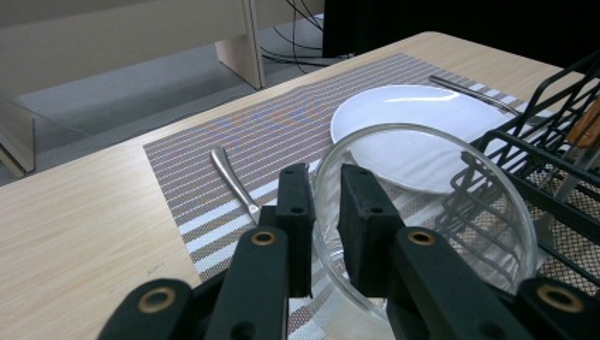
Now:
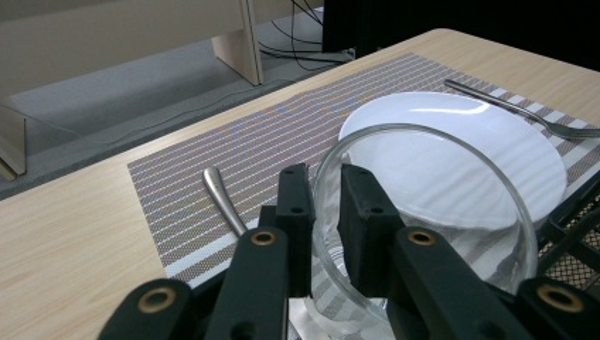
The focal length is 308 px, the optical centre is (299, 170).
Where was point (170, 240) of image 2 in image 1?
[183, 205]
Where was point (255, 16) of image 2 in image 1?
[257, 21]
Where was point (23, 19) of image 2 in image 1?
[37, 22]
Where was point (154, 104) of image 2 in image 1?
[159, 105]
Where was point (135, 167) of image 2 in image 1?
[150, 148]
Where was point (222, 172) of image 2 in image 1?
[228, 152]
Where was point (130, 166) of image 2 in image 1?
[146, 147]
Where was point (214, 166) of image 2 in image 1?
[220, 147]
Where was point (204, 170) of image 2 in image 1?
[211, 150]
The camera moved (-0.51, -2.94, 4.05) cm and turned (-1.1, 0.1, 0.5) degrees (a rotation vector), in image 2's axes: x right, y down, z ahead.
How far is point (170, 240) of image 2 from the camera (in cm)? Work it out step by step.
Match in image 1: (183, 205)
Lens distortion: small
Without the rotation = (183, 205) rotated by (1.1, -0.1, -0.5) degrees = (183, 200)
Parallax in y = 200 - 240 = -40 px
Pixels from centre = 200 - 170 = 30 px
Depth = (focal length · move down - pixels from centre · move ahead) / parallax = (308 · (-2.94) - 30 · 4.05) / (-40) = (-905.52 - 121.5) / (-40) = -1027.02 / (-40) = 25.7 cm
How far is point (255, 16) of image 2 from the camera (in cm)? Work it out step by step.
Match in image 1: (257, 21)
Lens distortion: small
Without the rotation = (257, 21) rotated by (1.1, -0.1, -0.5) degrees = (255, 14)
Parallax in y = 14 - 16 = -2 px, too small to triangulate
Depth by eye ≈ 155.4 cm
